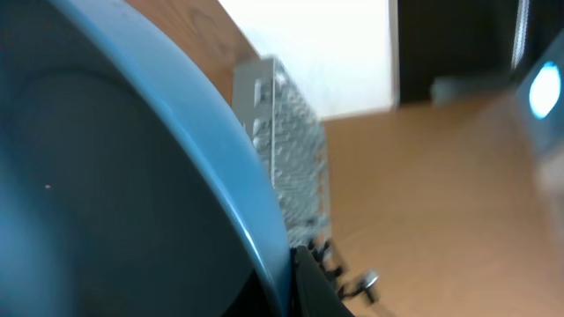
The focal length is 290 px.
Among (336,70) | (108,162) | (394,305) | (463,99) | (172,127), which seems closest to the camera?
(172,127)

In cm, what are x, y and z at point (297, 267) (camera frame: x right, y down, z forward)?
(0.4, 3.0, 7.8)

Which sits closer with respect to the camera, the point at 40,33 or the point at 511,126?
the point at 40,33

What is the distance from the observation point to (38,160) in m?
0.12

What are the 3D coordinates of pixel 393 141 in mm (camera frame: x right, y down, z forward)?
(423, -68, 1104)

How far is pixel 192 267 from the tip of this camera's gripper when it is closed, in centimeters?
4.6

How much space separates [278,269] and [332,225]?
107.3cm

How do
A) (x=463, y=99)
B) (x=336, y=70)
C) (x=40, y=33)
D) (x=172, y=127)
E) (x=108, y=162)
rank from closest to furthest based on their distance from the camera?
(x=172, y=127) < (x=40, y=33) < (x=108, y=162) < (x=336, y=70) < (x=463, y=99)

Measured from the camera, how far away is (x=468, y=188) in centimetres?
98.1

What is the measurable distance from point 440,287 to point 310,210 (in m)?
0.50

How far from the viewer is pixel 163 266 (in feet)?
0.41

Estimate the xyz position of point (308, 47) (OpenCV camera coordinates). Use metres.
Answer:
(0.068, -0.308, 0.787)

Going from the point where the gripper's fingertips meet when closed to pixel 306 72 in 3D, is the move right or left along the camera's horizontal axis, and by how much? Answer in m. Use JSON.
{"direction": "right", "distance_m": 0.071}

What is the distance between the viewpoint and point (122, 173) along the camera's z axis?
0.380 ft

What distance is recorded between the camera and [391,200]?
41.55 inches

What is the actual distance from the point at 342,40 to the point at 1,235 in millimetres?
777

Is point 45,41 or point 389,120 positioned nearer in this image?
point 45,41

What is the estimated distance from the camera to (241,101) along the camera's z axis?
64.2 centimetres

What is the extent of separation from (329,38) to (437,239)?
2.473ft

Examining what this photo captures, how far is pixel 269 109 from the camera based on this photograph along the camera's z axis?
2.019 feet

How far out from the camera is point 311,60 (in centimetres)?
84.3

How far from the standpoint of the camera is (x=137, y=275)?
130mm

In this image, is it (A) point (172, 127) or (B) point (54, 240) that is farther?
(B) point (54, 240)

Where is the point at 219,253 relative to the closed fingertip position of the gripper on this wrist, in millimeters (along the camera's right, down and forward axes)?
(-24, 3, 17)

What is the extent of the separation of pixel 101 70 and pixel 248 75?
0.58 meters

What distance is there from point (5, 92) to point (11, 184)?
0.04 meters

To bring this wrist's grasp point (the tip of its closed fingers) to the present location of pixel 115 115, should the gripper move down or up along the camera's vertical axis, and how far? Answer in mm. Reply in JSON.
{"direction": "up", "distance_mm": 50}
